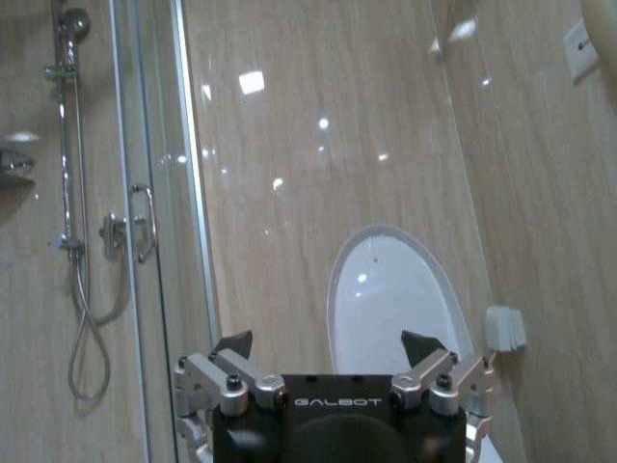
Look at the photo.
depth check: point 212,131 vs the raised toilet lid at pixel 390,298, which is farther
Point 212,131 is further.
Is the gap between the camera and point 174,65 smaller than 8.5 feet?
Yes.
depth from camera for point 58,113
4.2 feet.
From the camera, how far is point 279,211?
Roughly 4.1 feet.
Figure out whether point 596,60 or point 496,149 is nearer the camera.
The closer one is point 596,60.
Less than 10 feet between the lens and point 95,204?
Yes.
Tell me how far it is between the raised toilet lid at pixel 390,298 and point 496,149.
My estimate is 1.8 feet.
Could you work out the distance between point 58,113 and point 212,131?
Roughly 2.1 feet in a straight line.
